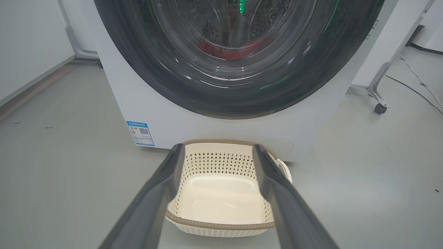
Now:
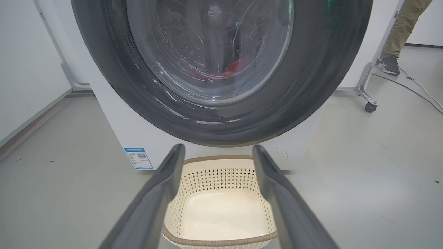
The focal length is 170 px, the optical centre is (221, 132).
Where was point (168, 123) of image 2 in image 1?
[175, 99]
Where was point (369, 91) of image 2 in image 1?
[381, 93]
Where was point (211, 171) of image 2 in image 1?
[212, 155]
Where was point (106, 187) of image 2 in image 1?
[105, 159]
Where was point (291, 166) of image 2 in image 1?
[294, 158]
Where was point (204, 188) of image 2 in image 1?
[204, 170]
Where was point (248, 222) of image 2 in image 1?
[245, 208]
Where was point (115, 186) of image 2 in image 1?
[115, 159]
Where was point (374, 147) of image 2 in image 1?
[379, 149]
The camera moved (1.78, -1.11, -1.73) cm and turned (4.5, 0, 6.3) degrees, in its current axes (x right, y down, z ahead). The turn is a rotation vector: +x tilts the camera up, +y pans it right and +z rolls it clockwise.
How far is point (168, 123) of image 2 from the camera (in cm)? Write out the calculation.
Match in image 1: (175, 99)
Lens distortion: small
With the camera's turn undone = (175, 99) rotated by (-4.5, 0, -6.3) degrees = (173, 118)
Disparity in x = 173 - 168 = 5 px, too small to triangulate
Depth ~ 40.6 cm
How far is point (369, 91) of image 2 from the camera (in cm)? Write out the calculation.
Match in image 1: (381, 93)
Lens distortion: too large to triangulate
Depth ~ 115.0 cm
